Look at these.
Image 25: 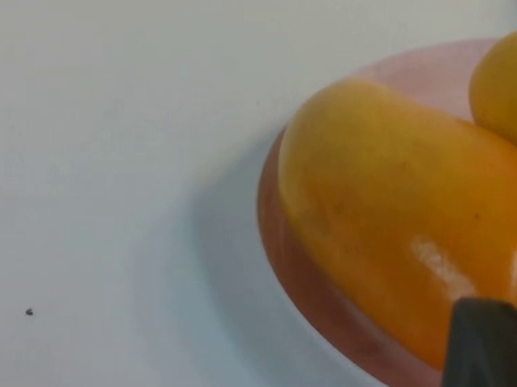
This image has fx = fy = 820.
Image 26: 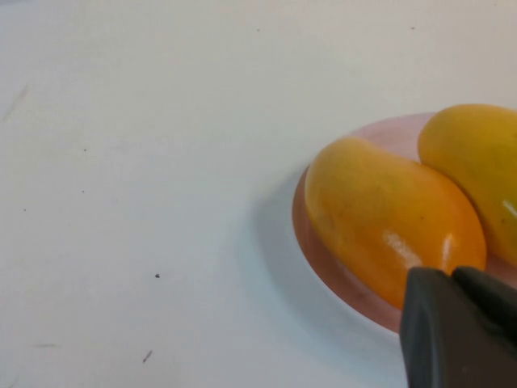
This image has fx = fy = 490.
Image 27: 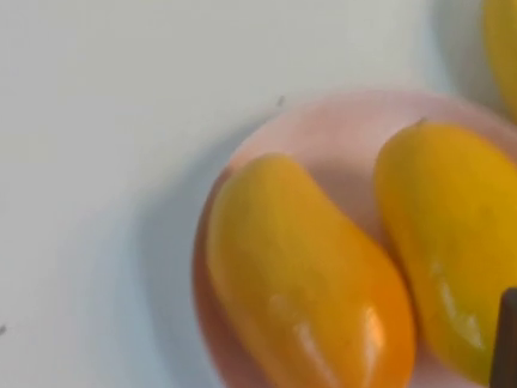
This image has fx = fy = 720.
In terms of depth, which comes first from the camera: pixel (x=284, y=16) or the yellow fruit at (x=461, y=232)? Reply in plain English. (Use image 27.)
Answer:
Closer: the yellow fruit at (x=461, y=232)
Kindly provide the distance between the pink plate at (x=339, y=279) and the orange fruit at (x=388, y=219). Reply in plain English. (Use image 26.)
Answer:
That's roughly 4.8 cm.
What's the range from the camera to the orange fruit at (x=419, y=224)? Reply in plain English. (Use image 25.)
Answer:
22.5 cm from the camera.
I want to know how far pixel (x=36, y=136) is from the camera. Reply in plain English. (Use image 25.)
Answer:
It's 35.2 cm away.
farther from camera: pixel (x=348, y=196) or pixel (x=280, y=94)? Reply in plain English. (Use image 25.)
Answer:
That would be pixel (x=280, y=94).
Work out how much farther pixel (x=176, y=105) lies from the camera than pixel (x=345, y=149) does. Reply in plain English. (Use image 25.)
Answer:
Pixel (x=176, y=105) sits 11.2 cm further back.
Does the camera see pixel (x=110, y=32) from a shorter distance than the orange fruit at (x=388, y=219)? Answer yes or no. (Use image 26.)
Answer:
no
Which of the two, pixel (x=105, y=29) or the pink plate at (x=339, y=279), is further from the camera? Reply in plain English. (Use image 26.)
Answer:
My answer is pixel (x=105, y=29).
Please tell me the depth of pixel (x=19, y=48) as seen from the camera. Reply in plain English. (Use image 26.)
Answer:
Approximately 55.9 cm.
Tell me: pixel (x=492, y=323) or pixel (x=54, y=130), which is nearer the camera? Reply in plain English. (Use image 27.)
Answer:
Looks like pixel (x=492, y=323).
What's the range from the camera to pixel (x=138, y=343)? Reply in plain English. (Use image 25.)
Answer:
26.8 cm from the camera.
